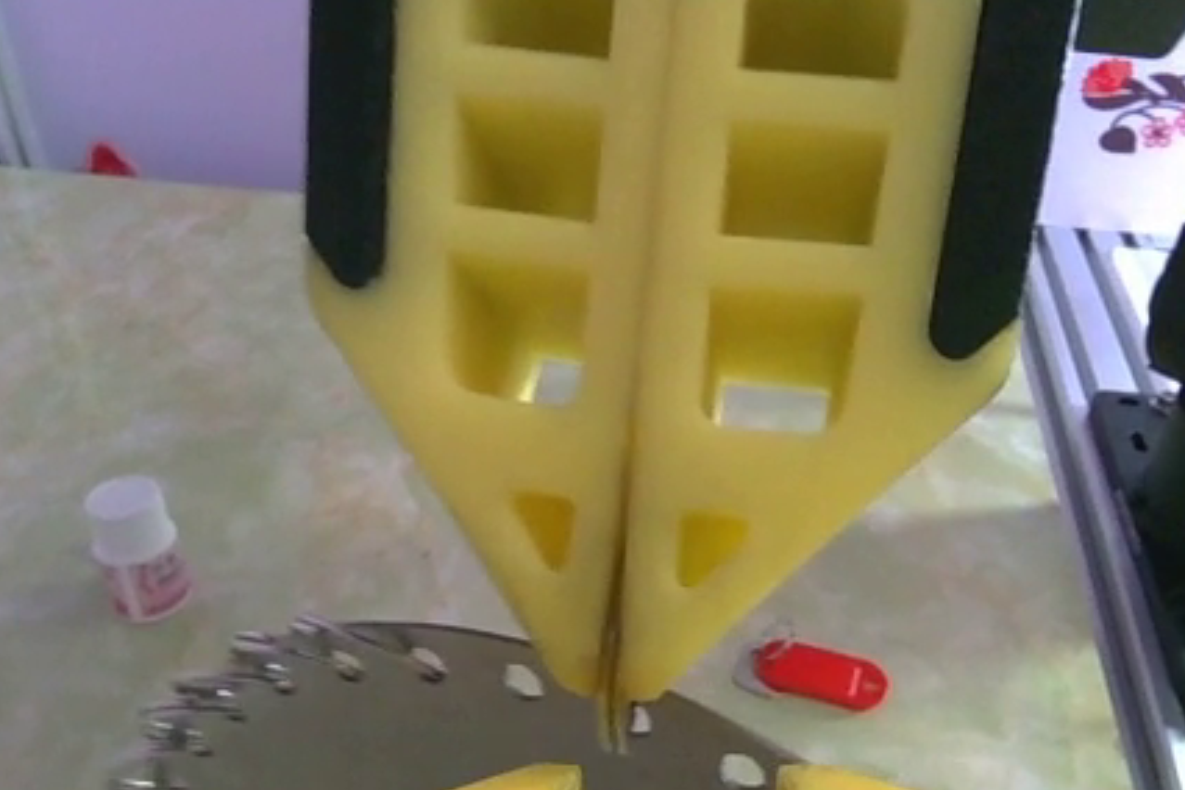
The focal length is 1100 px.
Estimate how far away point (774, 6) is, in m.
0.075
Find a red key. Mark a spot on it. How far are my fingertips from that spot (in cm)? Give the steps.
Where the fingertips would meet: pixel (677, 750), depth: about 9.5 cm
Red key: pixel (791, 666), depth: about 40.1 cm
Forward = object depth - fingertip depth = 40.1 - 9.5 = 30.6 cm
Right of the fingertips: about 4.5 cm
Down from the fingertips: about 6.5 cm
Straight-line distance = sqrt(forward^2 + right^2 + down^2) = sqrt(30.6^2 + 4.5^2 + 6.5^2) = 31.6 cm
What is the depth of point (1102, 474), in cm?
50.8
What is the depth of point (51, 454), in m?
0.496
